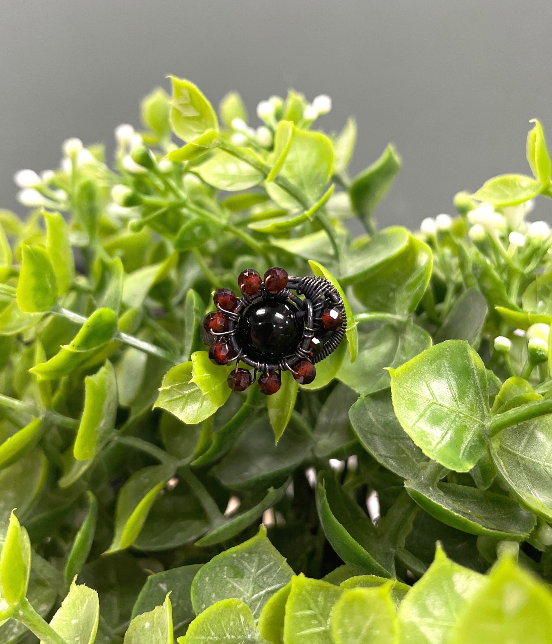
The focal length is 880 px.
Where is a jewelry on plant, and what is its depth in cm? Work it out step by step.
Position in the image: (274, 327)
Opposite edges: (209, 346), (343, 308)
Span in the image = √((343 − 209)² + (346 − 308)²) = 139 px
Real span ≈ 2.4 cm
Depth = focal length × real span / span in the image = 880 × 2.4 / 139 = 15.2 cm
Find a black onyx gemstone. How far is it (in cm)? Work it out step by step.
Position in the image: (269, 330)
Opposite edges: (237, 334), (302, 326)
Span in the image = √((302 − 237)² + (334 − 326)²) = 65 px
Real span ≈ 1.1 cm
Depth = focal length × real span / span in the image = 880 × 1.1 / 65 = 14.9 cm
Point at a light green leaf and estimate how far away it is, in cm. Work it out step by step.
Position in the image: (444, 403)
Opposite edges: (433, 346), (458, 471)
Span in the image = √((458 − 433)² + (471 − 346)²) = 127 px
Real span ≈ 1.9 cm
Depth = focal length × real span / span in the image = 880 × 1.9 / 127 = 13.2 cm
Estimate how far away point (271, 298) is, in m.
0.154
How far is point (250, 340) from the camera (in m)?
0.153
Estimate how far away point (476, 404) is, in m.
0.136
